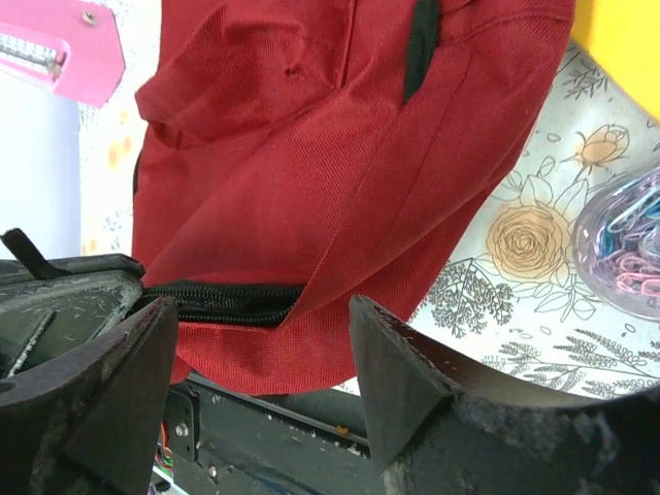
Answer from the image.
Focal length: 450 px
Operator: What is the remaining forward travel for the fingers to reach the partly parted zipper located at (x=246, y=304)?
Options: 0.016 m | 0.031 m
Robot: 0.016 m
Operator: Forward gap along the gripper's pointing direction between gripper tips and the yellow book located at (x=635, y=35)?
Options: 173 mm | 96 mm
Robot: 96 mm
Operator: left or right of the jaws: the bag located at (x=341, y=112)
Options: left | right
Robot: right
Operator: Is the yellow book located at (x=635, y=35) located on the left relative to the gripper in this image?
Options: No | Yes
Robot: No
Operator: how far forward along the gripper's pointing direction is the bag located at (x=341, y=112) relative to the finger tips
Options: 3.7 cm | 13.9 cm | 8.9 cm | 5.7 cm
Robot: 8.9 cm
